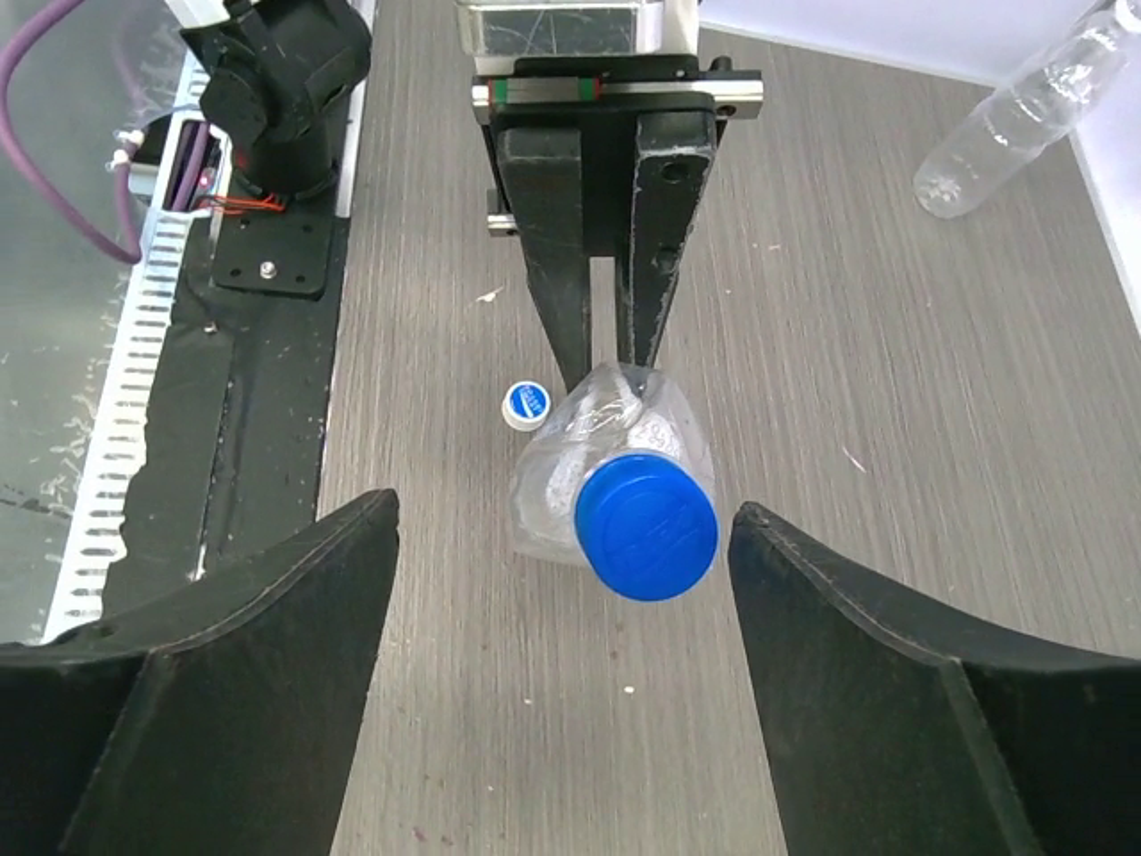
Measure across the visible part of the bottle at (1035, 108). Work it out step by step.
Physical size ≈ 5.4 cm
Edge pixels: (1015, 84), (1059, 137)
Apparent size = √((1059 − 1015)² + (137 − 84)²) = 69 px
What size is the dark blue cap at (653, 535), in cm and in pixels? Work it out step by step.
Physical size ≈ 3.3 cm
Edge pixels: (593, 474), (697, 579)
Apparent size = √((697 − 593)² + (579 − 474)²) = 148 px
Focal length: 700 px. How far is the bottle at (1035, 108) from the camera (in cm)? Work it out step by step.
Depth = focal length × physical size ÷ apparent size = 700 × 5.4 ÷ 69 = 54.8 cm
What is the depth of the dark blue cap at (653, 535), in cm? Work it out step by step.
Depth = focal length × physical size ÷ apparent size = 700 × 3.3 ÷ 148 = 15.6 cm
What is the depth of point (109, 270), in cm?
43.9
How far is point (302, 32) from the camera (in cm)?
37.0
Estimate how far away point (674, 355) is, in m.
0.512
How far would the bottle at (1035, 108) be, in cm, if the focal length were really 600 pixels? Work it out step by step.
Depth = focal length × physical size ÷ apparent size = 600 × 5.4 ÷ 69 = 47.0 cm
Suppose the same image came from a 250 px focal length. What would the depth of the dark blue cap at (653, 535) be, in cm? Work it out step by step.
Depth = focal length × physical size ÷ apparent size = 250 × 3.3 ÷ 148 = 5.6 cm
